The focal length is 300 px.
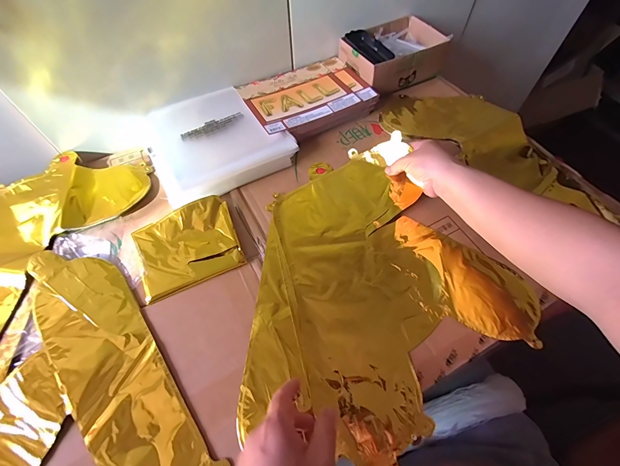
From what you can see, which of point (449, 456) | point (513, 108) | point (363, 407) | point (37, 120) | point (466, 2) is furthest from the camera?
point (513, 108)

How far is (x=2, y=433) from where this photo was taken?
0.329 metres

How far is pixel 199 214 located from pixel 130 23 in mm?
300

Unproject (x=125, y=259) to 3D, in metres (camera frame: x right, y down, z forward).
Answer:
(-0.270, 0.038, 0.441)

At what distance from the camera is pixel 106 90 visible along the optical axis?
1.636 ft

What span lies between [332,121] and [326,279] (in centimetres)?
30.8

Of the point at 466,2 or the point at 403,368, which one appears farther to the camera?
the point at 466,2

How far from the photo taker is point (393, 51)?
0.606 m

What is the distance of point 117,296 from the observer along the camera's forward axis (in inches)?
15.95

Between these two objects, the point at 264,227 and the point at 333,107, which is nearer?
the point at 264,227

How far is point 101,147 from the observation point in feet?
1.826

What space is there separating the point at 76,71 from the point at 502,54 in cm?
125.5

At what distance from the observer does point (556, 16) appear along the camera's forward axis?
0.963 meters

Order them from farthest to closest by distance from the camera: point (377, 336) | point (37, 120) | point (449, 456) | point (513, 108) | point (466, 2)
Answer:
point (513, 108), point (466, 2), point (37, 120), point (449, 456), point (377, 336)

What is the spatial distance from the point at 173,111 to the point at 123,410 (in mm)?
468

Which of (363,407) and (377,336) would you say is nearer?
(363,407)

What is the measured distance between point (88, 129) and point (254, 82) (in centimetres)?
31.1

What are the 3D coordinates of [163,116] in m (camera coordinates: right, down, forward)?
(-0.259, -0.205, 0.537)

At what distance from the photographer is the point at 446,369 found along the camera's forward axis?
0.363 meters

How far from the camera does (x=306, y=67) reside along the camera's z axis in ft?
2.126

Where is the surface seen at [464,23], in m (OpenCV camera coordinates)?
(0.373, -0.506, 0.746)

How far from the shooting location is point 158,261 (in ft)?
1.408

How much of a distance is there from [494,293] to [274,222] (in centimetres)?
32.2
